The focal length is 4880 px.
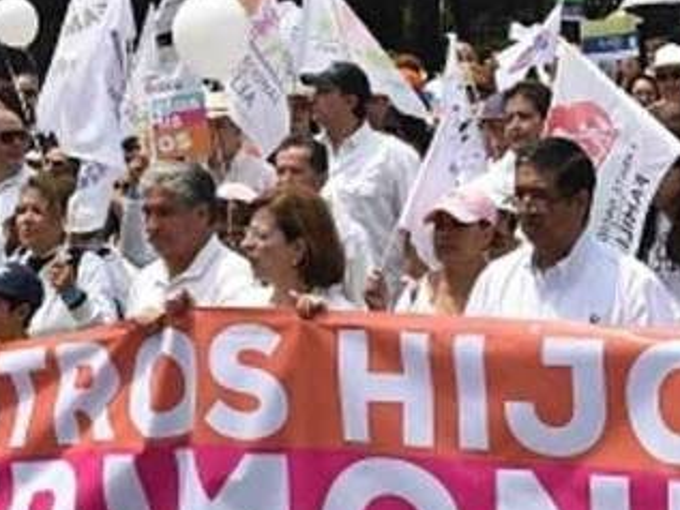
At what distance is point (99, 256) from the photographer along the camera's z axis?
16.2 m

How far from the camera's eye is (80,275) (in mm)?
15795

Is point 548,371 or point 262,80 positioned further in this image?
point 262,80

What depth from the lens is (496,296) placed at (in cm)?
1259

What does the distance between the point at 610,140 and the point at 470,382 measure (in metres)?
2.51

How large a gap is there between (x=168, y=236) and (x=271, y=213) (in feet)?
2.09

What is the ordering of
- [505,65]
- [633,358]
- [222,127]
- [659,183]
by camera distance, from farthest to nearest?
[505,65], [222,127], [659,183], [633,358]

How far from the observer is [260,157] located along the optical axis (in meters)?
19.5

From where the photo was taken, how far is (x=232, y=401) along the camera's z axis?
38.7 feet

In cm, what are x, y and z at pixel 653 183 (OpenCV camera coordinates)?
(86, -20, 1345)

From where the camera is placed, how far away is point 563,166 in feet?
40.1

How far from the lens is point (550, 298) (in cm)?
1231

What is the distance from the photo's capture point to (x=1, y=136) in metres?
19.0

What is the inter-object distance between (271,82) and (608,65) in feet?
39.3

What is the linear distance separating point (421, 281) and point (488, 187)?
710mm

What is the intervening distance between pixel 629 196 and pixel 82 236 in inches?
154

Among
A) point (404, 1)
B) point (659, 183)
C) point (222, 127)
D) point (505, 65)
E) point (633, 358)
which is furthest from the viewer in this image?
point (404, 1)

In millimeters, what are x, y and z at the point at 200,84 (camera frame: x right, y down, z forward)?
(-556, -680, 19467)

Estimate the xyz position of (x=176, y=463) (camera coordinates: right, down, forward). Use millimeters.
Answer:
(-399, 512, 11966)

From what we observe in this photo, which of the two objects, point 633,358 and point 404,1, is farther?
point 404,1

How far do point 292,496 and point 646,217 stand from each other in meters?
3.61

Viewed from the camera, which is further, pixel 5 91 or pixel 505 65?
pixel 5 91

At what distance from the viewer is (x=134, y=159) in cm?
2206
